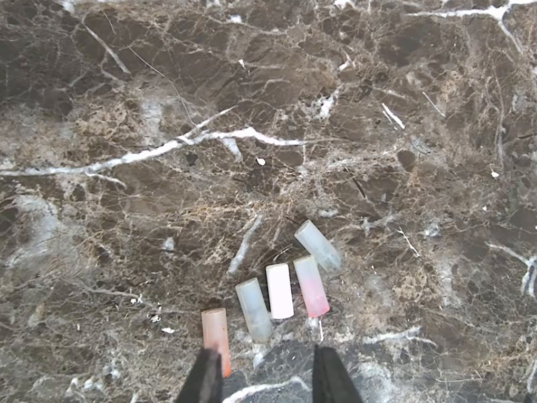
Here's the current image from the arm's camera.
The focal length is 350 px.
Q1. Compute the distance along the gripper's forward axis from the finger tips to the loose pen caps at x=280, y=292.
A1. ~0.110 metres.

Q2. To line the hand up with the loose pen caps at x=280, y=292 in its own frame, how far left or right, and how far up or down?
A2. Right: 0.009 metres, down: 0.086 metres.

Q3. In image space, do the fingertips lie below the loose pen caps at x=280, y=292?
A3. Yes.

